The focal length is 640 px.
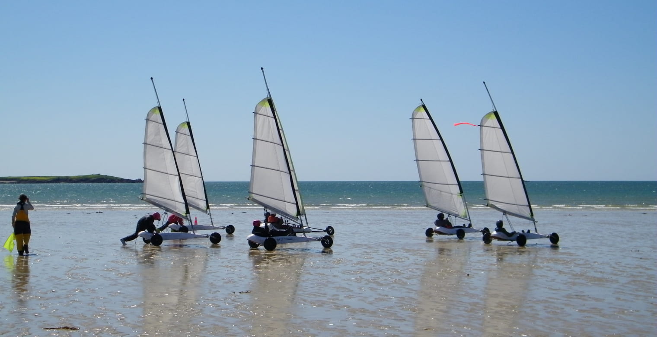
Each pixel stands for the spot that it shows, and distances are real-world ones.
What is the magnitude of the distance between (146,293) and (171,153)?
41.9 feet

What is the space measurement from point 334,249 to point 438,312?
10.6 meters

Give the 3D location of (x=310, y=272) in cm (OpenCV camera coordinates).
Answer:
(-45, 269, 1658)

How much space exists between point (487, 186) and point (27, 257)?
59.8ft

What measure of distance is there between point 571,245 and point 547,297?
39.7 feet

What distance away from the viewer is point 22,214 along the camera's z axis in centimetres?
1841

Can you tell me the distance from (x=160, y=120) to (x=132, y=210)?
30809mm

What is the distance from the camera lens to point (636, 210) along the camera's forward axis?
5509cm

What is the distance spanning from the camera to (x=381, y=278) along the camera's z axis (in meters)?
15.6

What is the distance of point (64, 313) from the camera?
439 inches

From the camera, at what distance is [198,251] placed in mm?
21797

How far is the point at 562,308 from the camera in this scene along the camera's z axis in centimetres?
1218

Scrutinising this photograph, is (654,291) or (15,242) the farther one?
(15,242)

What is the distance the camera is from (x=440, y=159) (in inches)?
1180

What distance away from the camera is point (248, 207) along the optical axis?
63.1 metres

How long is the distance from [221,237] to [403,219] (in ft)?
62.9

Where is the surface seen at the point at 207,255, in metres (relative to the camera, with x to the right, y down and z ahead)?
(-3.84, 2.77, 20.33)

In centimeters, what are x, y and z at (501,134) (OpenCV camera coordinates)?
(736, -146, 2734)

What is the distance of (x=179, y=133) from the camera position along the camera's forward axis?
32.7 m

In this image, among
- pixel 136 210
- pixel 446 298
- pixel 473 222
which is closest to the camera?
pixel 446 298

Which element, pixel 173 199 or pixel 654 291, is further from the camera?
pixel 173 199

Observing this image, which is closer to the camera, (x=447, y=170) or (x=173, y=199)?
(x=173, y=199)

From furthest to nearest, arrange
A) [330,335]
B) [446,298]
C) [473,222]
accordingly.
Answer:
[473,222]
[446,298]
[330,335]
